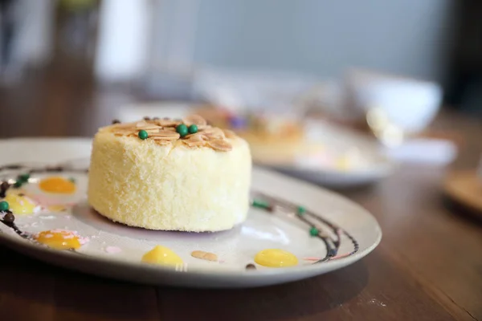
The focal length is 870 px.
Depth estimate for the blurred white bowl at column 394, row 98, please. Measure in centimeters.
84.9cm
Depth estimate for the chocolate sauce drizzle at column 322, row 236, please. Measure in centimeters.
47.5cm
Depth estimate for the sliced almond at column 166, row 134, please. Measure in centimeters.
45.6cm
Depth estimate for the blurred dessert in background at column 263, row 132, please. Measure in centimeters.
71.4cm
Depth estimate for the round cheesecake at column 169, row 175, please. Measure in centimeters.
44.7cm
